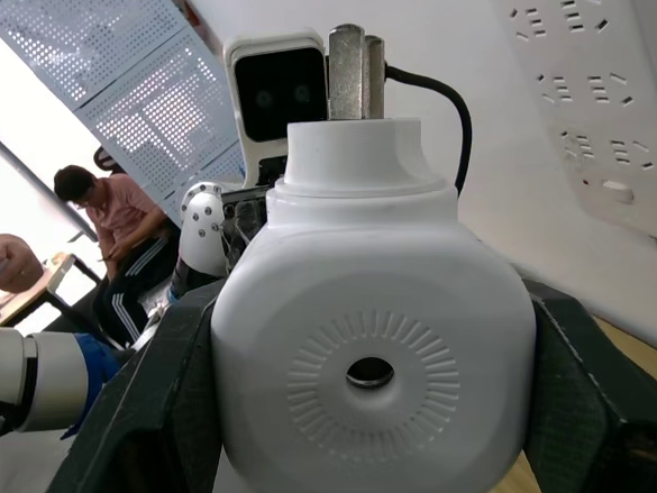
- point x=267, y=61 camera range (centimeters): 19.4
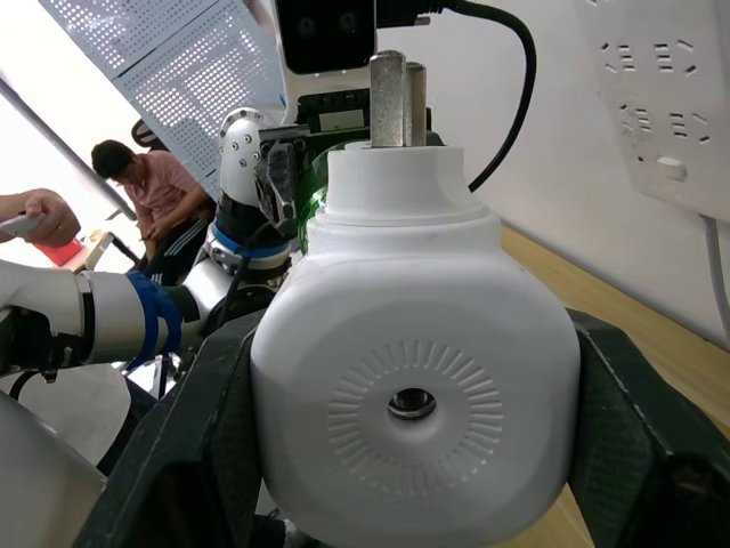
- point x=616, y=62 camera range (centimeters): 26.2
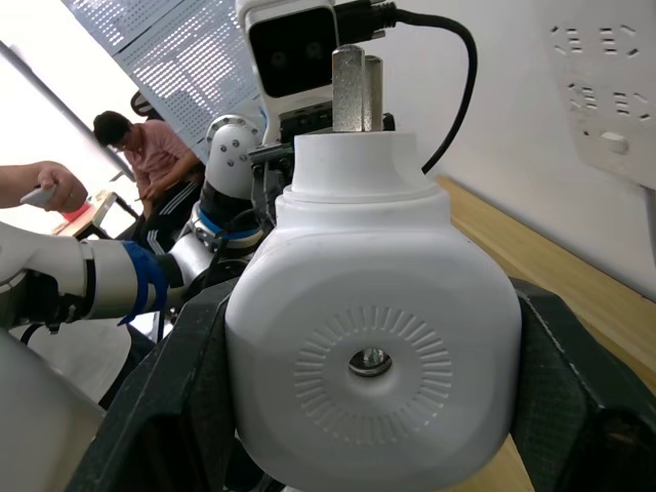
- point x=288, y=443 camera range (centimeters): 7.8
